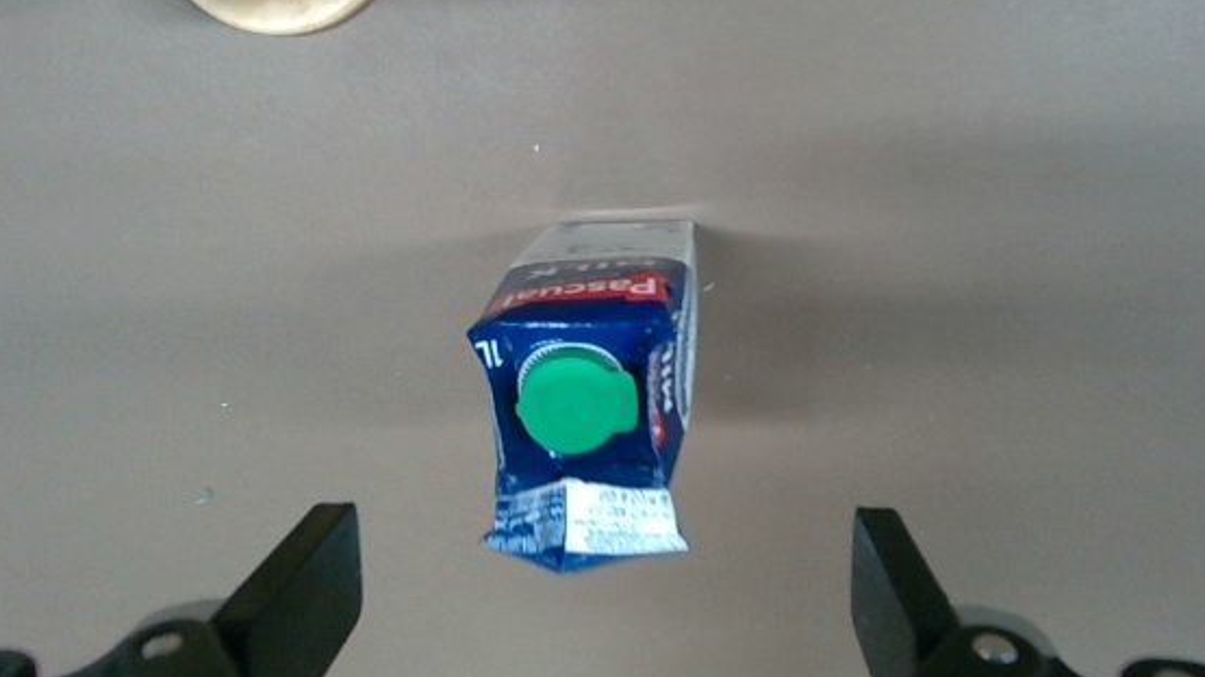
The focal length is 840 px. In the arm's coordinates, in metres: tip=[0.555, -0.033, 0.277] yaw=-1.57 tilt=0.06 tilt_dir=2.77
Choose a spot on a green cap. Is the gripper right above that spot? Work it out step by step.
Green cap: pixel (576, 398)
Going straight down, the gripper lands at: (630, 404)
Gap right in the image ≈ -0.016 m
Gap up in the image ≈ 0.003 m
Image right, in the arm's axes = (cos(yaw), sin(yaw)) = (cos(-1.57), sin(-1.57)) = (0.001, -1.000)
Image up, in the arm's axes = (-sin(yaw), cos(yaw)) = (1.000, 0.001)
Move = gap right × image right + gap up × image up = -0.016 × (0.001, -1.000) + 0.003 × (1.000, 0.001) = (0.003, 0.016) m
Goal = tip + move = (0.555, -0.033) + (0.003, 0.016) = (0.558, -0.017) m
Distance to move = √(0.003² + 0.016²) = 0.016 m
Lined up (within 0.02 m)? 0.016 < 0.02, so yes
